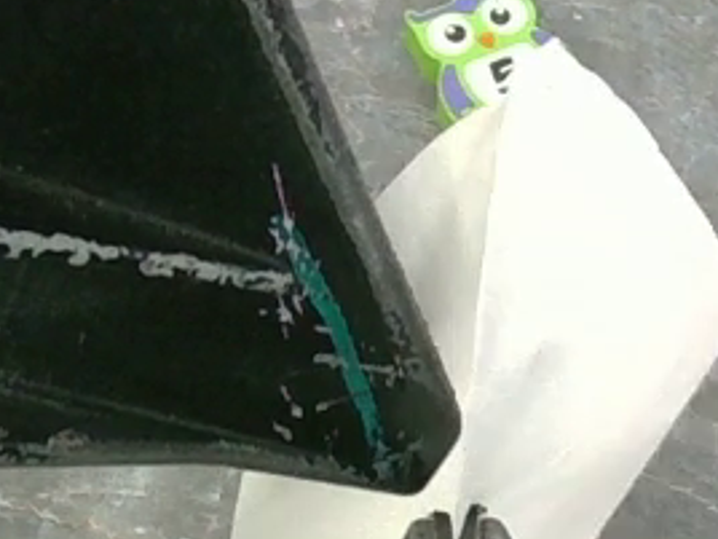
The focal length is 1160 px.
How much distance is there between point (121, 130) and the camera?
10.8cm

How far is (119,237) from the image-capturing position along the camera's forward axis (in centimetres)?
11.3

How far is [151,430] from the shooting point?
12.4cm

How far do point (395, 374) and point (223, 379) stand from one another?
2.0cm

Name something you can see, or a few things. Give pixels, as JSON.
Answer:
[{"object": "white folded paper coffee filter", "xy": [561, 288]}]

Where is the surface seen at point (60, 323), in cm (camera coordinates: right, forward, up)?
(-2.9, 11.6, -0.6)

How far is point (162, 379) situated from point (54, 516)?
293mm

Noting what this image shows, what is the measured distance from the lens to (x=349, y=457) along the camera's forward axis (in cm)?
13.6

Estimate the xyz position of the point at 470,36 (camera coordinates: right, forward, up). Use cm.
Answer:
(4.3, 44.8, 8.7)

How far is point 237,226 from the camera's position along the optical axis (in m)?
0.116

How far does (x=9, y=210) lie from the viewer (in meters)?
0.108

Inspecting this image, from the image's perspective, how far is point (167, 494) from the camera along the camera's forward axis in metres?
0.397

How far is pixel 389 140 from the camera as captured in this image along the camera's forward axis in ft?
1.480
